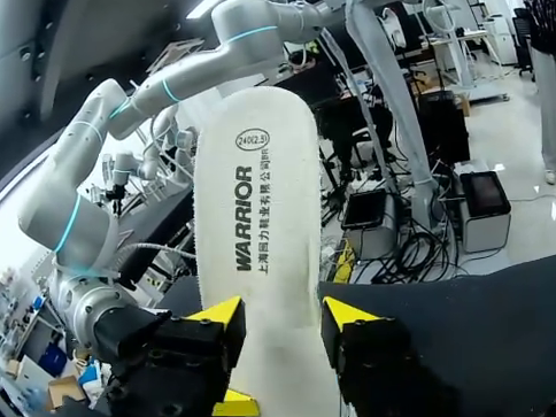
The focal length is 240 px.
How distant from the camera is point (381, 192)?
1126mm

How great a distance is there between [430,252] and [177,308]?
1.00 m

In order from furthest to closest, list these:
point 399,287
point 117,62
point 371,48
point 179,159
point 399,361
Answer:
point 117,62, point 179,159, point 371,48, point 399,287, point 399,361

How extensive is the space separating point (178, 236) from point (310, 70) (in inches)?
68.80

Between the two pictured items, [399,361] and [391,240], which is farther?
[391,240]

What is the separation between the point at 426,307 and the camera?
0.24 m

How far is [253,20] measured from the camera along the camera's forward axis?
1.233ft

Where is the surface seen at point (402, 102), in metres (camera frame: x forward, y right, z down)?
(0.732, 0.445, -0.384)

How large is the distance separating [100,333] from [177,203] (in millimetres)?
1212

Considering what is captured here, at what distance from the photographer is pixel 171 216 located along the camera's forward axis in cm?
123.4

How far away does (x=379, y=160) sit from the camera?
40.69 inches

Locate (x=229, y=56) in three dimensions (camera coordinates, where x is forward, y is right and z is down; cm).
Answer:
(40.6, -9.8, -30.0)

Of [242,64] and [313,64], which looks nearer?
[242,64]

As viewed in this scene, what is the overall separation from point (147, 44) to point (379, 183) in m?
5.07

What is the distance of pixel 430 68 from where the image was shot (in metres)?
3.31

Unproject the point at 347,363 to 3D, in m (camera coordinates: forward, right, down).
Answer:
(0.066, 0.023, 0.051)

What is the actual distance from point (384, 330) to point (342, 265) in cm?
130.4

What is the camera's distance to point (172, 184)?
72.42 inches

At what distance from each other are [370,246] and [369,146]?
1.56m

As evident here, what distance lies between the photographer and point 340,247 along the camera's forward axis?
4.796 feet

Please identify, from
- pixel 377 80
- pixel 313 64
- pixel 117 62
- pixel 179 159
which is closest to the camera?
pixel 377 80

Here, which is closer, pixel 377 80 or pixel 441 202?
pixel 377 80

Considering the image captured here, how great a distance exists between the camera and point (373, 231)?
100.1cm
